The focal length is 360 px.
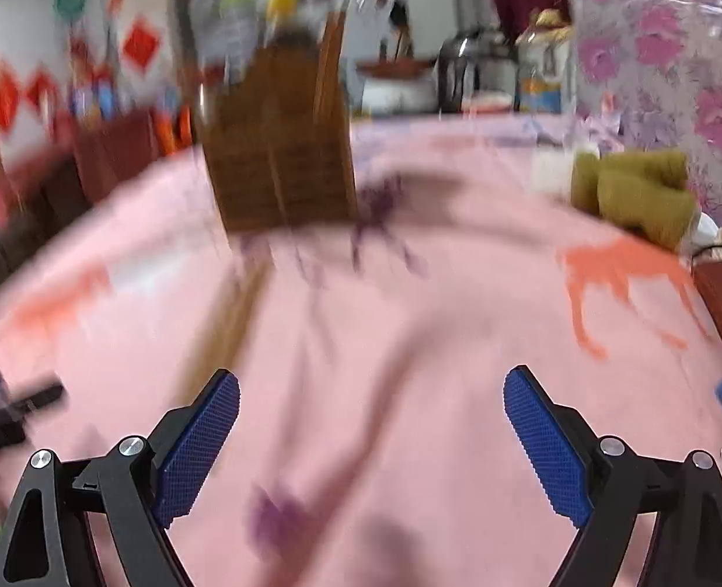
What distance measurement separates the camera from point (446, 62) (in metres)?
0.834

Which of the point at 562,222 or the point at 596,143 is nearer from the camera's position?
the point at 562,222

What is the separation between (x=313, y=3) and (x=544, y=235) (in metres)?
2.545

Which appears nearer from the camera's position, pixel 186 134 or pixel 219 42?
pixel 186 134

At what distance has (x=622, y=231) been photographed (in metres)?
0.264

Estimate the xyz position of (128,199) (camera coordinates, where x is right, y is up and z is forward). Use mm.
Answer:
(-487, 187, 615)

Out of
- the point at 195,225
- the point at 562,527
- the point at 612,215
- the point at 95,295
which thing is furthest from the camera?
the point at 195,225

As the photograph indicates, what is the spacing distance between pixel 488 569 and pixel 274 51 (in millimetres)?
435

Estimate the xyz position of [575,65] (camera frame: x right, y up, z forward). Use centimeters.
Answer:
(46.7, 49.2, 56.1)

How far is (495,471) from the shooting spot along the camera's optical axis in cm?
14.3

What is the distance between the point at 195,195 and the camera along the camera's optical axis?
20.64 inches

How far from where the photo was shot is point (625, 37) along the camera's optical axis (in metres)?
0.362

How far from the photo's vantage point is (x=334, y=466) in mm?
155

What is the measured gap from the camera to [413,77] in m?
0.845

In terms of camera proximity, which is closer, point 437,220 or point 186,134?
point 437,220

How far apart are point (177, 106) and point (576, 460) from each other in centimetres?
274.0

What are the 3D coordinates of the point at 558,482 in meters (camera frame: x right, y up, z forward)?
(0.047, -0.047, 0.069)

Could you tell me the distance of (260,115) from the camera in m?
0.337

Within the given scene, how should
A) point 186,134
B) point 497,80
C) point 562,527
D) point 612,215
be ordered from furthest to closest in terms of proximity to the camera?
point 186,134 → point 497,80 → point 612,215 → point 562,527

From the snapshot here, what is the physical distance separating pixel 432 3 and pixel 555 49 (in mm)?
1654

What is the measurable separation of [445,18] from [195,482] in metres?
2.492

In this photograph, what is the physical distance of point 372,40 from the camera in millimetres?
2023

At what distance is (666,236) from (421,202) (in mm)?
256
